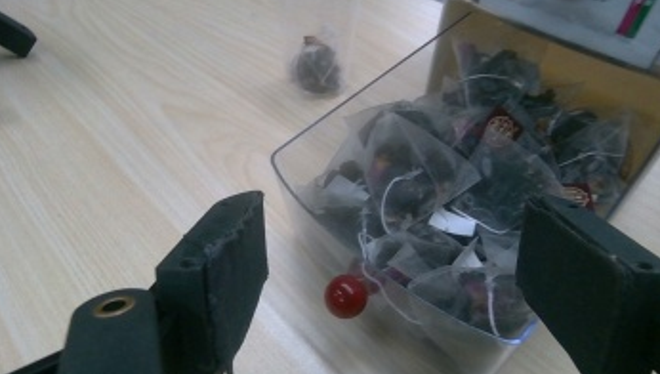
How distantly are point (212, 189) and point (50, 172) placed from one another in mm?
100

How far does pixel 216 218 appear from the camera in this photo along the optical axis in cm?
8.5

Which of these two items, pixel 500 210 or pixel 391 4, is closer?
pixel 500 210

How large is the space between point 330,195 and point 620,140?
146mm

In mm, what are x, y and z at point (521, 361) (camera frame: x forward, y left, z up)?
(181, -87, -79)

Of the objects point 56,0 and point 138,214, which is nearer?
point 138,214

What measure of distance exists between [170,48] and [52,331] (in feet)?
0.868

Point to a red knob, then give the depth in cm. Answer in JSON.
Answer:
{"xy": [346, 296], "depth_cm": 16.3}

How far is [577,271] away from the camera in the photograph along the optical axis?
0.075 meters

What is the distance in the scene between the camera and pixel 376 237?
18.1 cm

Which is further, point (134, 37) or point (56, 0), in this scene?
point (56, 0)

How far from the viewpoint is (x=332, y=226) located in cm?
18.9

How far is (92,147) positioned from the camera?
0.912 feet

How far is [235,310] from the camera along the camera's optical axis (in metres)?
0.078

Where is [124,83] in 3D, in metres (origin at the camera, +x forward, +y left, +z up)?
(0.334, 0.160, 0.082)

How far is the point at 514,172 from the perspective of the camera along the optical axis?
0.635 ft

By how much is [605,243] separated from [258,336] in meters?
0.153

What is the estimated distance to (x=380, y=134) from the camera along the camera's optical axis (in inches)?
7.27
